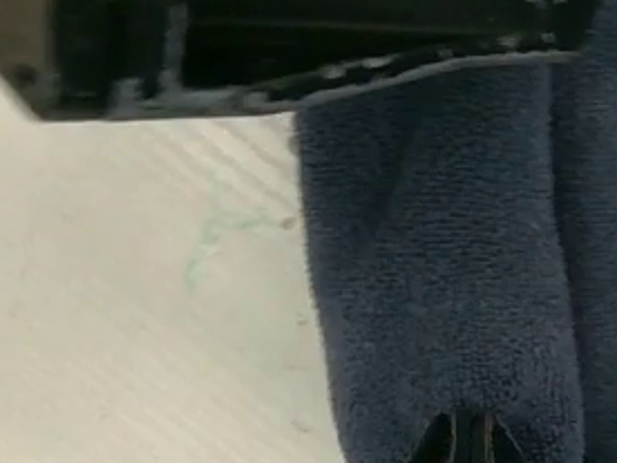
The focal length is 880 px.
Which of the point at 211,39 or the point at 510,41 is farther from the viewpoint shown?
the point at 510,41

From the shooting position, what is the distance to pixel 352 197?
0.536ft

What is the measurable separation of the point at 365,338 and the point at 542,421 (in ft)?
0.116

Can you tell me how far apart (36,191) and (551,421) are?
114 millimetres

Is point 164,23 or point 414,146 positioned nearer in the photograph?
point 164,23

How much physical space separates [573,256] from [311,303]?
55 millimetres

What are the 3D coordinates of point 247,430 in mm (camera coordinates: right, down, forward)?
(-13, 43, 193)

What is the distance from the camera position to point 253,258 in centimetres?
18.4

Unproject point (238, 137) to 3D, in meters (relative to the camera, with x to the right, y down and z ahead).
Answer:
(-0.013, -0.018, 0.180)

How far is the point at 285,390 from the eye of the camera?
18.8cm

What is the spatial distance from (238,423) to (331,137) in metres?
0.068

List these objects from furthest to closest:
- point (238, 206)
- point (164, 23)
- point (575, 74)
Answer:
point (238, 206) > point (575, 74) > point (164, 23)

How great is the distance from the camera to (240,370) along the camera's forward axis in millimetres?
190

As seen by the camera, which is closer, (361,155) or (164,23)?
(164,23)

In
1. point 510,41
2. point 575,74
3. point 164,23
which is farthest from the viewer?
point 575,74

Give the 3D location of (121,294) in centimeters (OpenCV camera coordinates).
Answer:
(-3.8, 1.4, 19.4)

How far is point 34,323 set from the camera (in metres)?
0.201

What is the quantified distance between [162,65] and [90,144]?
118 mm

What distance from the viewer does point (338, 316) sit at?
0.165m

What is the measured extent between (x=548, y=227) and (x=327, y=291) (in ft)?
0.141

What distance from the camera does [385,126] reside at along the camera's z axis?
16.0 cm

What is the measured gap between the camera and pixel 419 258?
0.156m

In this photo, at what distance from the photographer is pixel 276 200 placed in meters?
0.180
